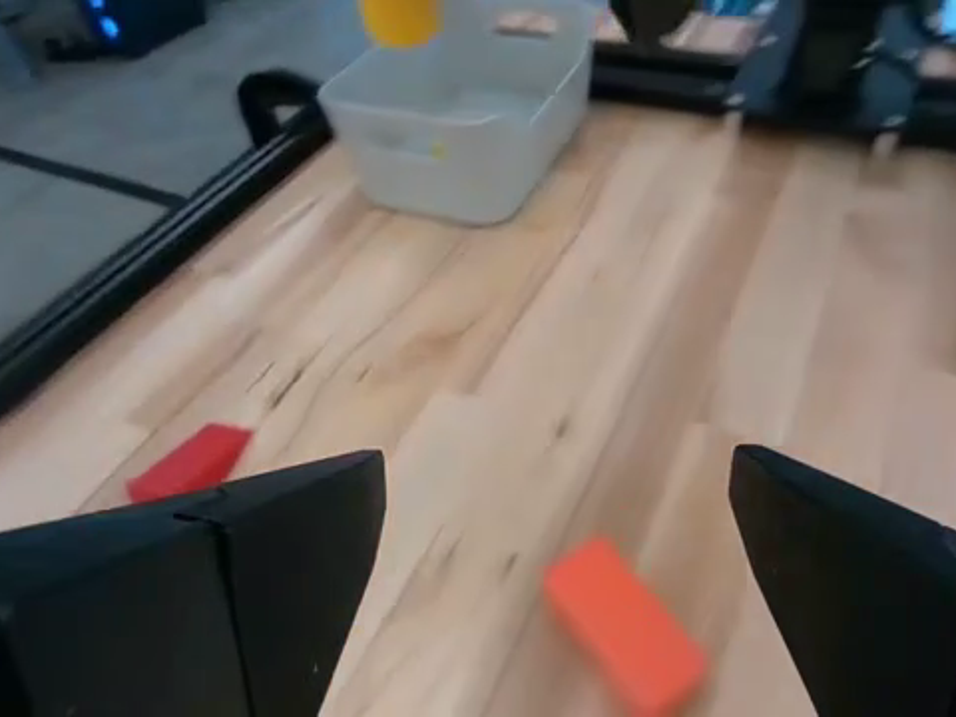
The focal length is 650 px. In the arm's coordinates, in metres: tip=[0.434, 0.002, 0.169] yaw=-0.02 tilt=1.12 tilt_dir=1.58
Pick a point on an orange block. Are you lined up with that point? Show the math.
Orange block: at (622, 622)
Where the gripper would land if lowered straight down: below the picture
Offset right in the picture ≈ 0.025 m
Offset up in the picture ≈ 0.034 m
Picture right, in the arm's axes = (cos(yaw), sin(yaw)) = (cos(-0.02), sin(-0.02)) = (1.000, -0.020)
Picture up, in the arm's axes = (-sin(yaw), cos(yaw)) = (0.020, 1.000)
Move = offset right × picture right + offset up × picture up = 0.025 × (1.000, -0.020) + 0.034 × (0.020, 1.000) = (0.026, 0.034) m
Goal = tip + move = (0.434, 0.002) + (0.026, 0.034) = (0.460, 0.036) m
Length of the move = √(0.026² + 0.034²) = 0.043 m
Lined up (within 0.02 m)? 0.043 ≥ 0.02, so no
